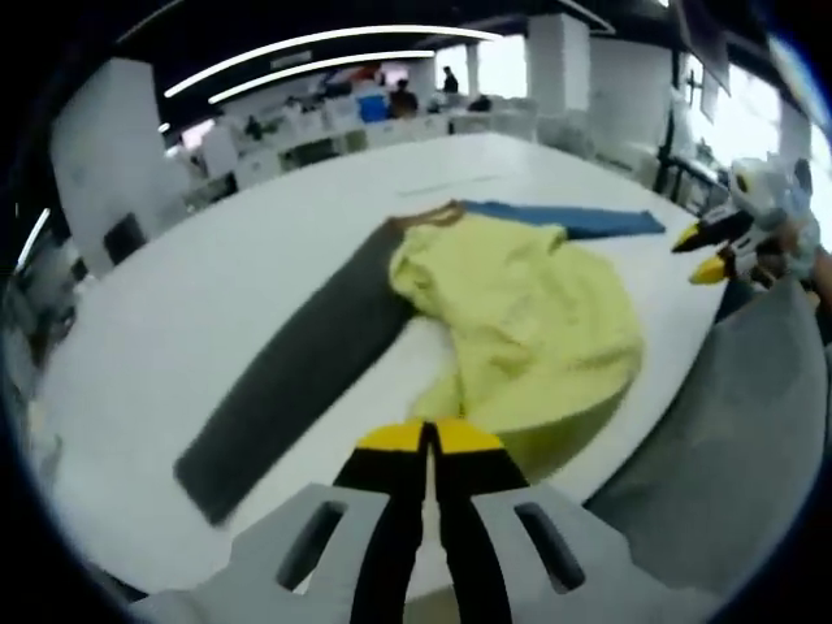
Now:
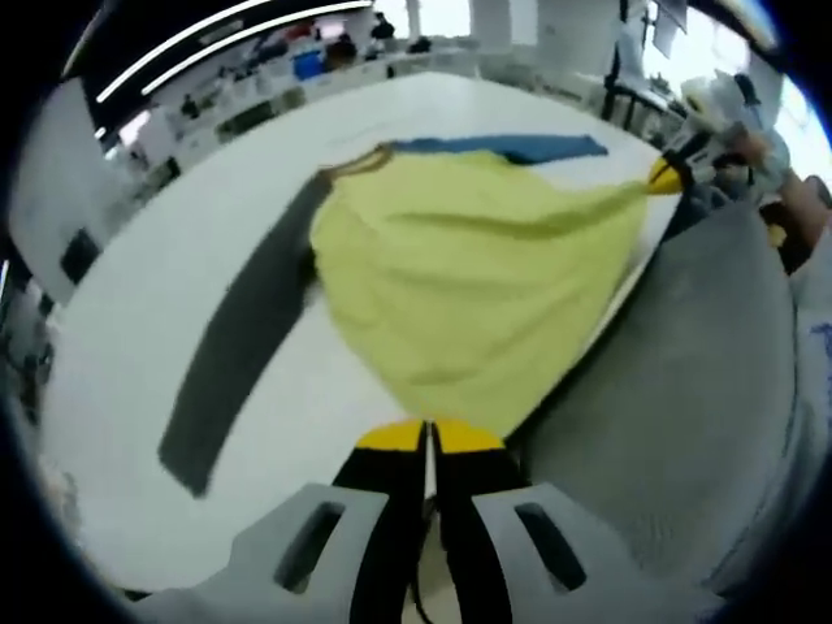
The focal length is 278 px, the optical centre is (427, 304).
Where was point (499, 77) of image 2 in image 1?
[555, 142]
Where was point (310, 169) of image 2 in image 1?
[379, 216]
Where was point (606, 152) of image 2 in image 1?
[663, 231]
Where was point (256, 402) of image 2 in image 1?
[300, 447]
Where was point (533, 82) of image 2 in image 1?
[585, 149]
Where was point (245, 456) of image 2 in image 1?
[276, 498]
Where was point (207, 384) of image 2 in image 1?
[244, 414]
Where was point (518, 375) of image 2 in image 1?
[577, 454]
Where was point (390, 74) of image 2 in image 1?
[451, 130]
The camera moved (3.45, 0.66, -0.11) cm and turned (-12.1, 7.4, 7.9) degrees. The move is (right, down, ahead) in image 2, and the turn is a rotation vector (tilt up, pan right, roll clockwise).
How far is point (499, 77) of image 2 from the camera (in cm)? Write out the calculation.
In image 1: (555, 142)
Lens distortion: too large to triangulate
Depth by eye ~ 239.5 cm
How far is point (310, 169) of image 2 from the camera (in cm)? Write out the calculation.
In image 1: (379, 216)
Lens distortion: too large to triangulate
Depth by eye ~ 42.7 cm
